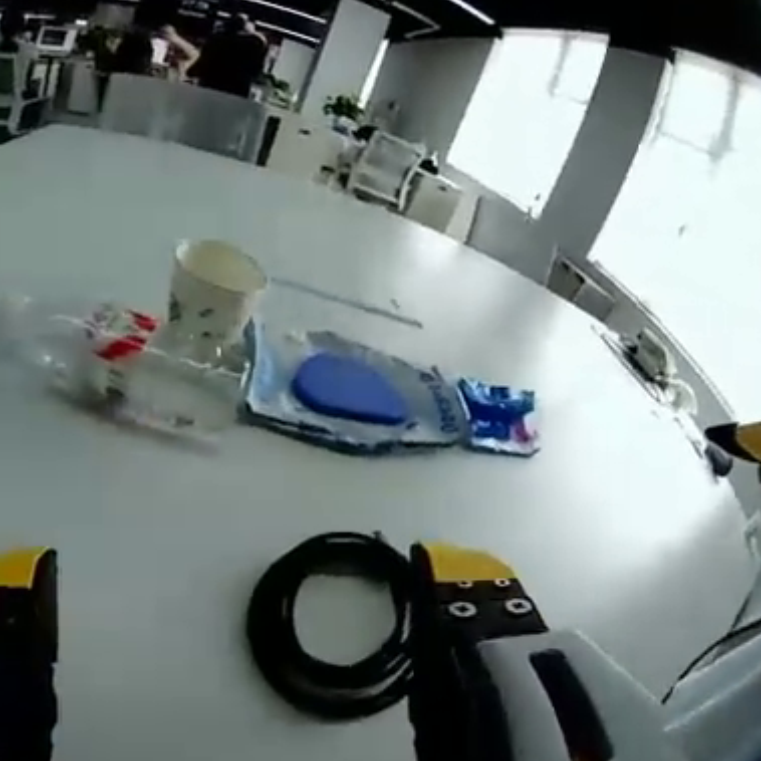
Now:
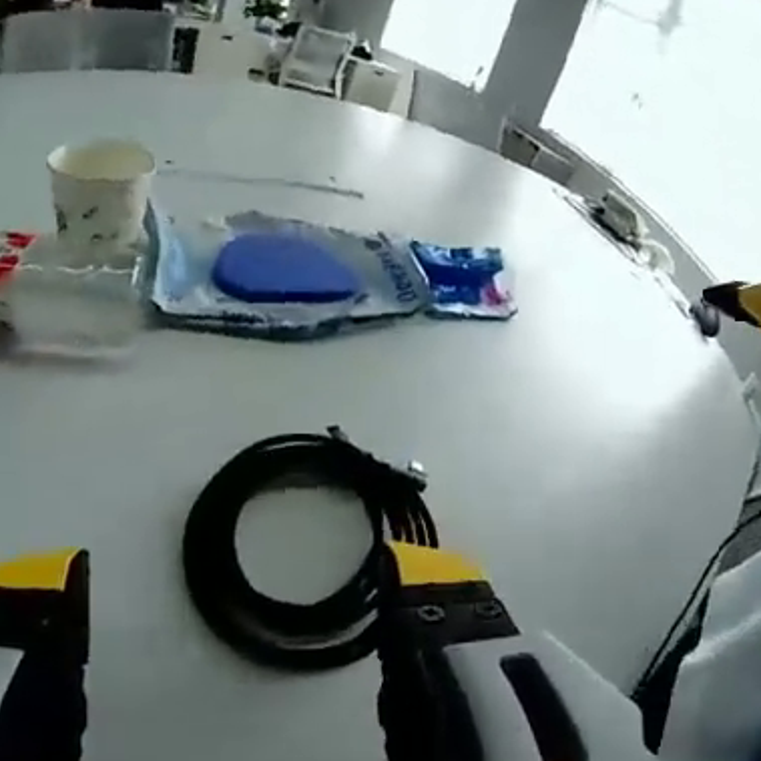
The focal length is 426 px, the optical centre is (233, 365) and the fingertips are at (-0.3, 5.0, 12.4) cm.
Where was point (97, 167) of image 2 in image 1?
[217, 274]
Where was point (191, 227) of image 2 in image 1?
[277, 338]
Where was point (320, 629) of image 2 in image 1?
[355, 685]
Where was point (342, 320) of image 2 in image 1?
[395, 443]
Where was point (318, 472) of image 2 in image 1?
[360, 565]
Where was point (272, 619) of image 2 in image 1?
[318, 673]
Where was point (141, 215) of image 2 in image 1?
[245, 323]
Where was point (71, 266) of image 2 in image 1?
[193, 359]
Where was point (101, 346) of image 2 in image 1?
[192, 428]
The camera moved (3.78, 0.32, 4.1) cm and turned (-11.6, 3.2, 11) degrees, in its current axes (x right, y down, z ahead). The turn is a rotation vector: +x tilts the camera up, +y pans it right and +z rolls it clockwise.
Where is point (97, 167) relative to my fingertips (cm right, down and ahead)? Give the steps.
Match in image 1: (217, 274)
Lens distortion: too large to triangulate
Depth by eye ≈ 25.4 cm
Right of the camera ≈ -9.2 cm
Down from the camera ≈ -13.3 cm
From the fingertips = (right, down, depth) - fingertips = (-9.2, -13.3, 25.4) - (-0.3, 5.0, 12.4) = (-8.9, -18.3, 13.0) cm
Would closing now pinch that exact spot? no
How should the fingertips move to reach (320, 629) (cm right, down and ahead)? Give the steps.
Match in image 1: (355, 685)
Lens distortion: too large to triangulate
Depth by eye ≈ 14.7 cm
Right of the camera ≈ 3.5 cm
Down from the camera ≈ 10.8 cm
From the fingertips = (right, down, depth) - fingertips = (3.5, 10.8, 14.7) - (-0.3, 5.0, 12.4) = (3.8, 5.8, 2.3) cm
Would closing now pinch that exact spot? no
